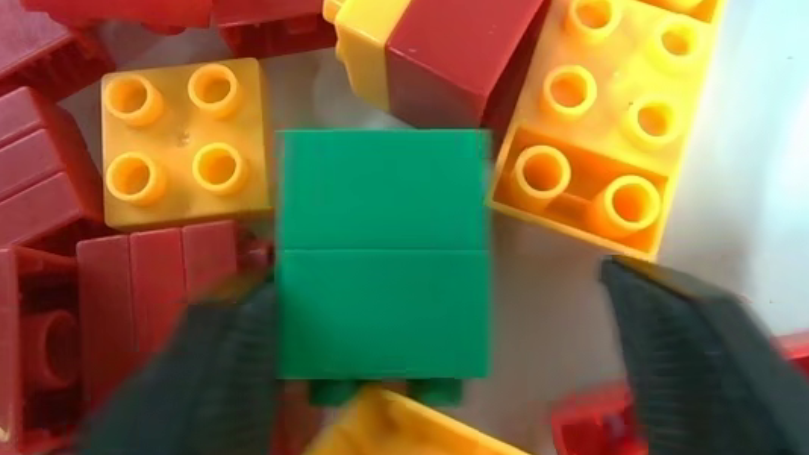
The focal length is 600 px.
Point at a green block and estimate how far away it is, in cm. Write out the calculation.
Position in the image: (361, 188)
Opposite edges: (281, 189), (485, 189)
Span in pixels = 485 - 281 = 204 px
Real span ~ 3.2 cm
Distance from the camera = focal length * real span / span in pixels = 600 * 3.2 / 204 = 9.4 cm
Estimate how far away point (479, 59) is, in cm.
9.7
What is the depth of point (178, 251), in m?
0.100
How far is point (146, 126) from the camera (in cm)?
10.8
